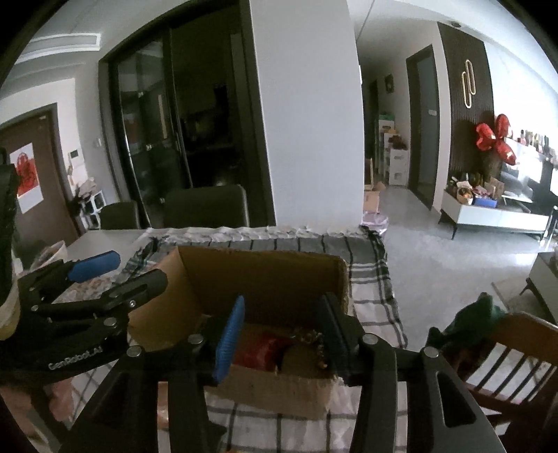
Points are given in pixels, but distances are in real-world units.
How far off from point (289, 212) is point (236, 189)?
78.4 cm

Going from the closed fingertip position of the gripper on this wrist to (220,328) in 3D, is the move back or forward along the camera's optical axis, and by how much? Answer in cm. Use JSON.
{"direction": "back", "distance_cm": 4.6}

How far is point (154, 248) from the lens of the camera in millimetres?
586

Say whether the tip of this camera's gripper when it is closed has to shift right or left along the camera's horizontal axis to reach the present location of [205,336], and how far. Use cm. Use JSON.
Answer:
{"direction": "left", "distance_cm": 3.2}

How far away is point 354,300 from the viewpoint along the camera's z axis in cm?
35.9

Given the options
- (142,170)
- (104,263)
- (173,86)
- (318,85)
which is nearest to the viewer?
(104,263)

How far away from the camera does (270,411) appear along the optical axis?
20.6 cm

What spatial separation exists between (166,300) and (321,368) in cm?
23.2

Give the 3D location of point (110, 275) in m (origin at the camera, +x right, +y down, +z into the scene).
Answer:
(-0.516, 0.105, 0.490)

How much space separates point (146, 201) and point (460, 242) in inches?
122.10

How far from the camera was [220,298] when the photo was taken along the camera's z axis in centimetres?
31.5

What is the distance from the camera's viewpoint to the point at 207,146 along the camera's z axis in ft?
4.823

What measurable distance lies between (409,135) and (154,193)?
135.12 inches

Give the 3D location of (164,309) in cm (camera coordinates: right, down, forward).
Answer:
(-16.1, 9.5, 25.2)

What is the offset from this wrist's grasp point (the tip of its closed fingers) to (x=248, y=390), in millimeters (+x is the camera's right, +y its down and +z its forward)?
(-31, 96, 25)

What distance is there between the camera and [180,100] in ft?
4.080

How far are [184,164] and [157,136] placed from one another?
0.376 meters

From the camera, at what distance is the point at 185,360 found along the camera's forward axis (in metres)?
0.062

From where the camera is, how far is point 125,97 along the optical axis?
3.952ft

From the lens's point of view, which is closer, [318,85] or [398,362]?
[398,362]

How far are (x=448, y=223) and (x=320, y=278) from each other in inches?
91.39

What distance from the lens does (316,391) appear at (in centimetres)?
12.0

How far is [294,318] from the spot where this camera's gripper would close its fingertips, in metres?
0.184

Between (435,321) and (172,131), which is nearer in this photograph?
(435,321)

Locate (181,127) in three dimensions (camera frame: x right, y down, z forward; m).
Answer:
(-0.772, -0.865, 1.350)

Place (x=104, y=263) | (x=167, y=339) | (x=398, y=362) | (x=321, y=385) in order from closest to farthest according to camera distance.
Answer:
(x=398, y=362)
(x=321, y=385)
(x=104, y=263)
(x=167, y=339)
